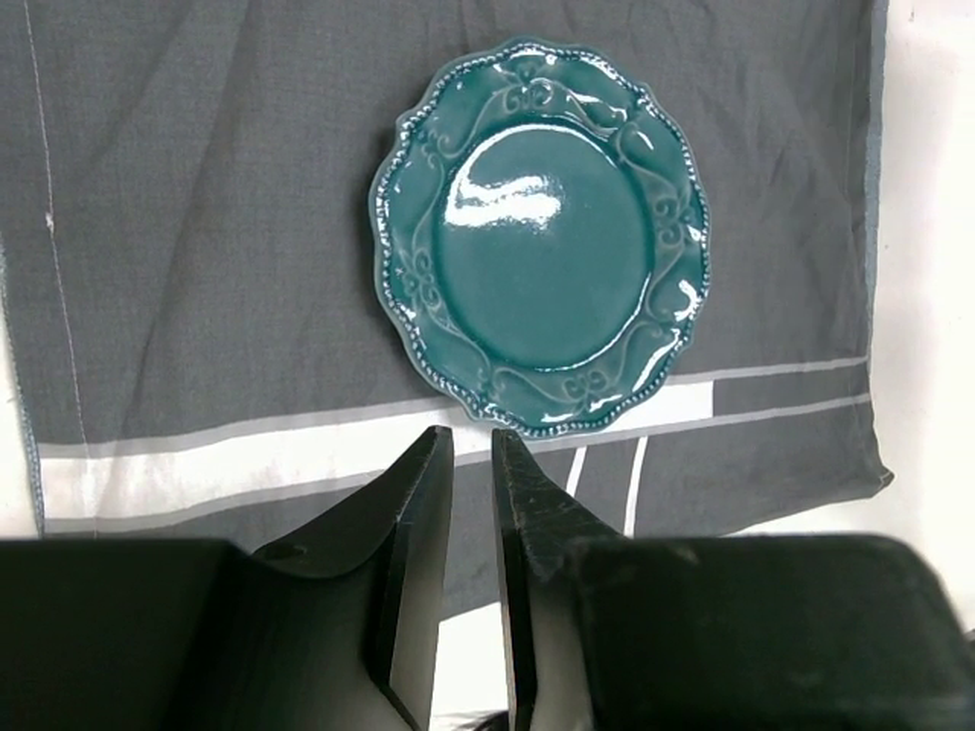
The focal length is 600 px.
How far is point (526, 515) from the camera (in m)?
0.088
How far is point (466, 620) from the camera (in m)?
0.334
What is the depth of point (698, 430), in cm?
39.2
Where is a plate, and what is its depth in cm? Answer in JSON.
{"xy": [540, 206], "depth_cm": 32.1}
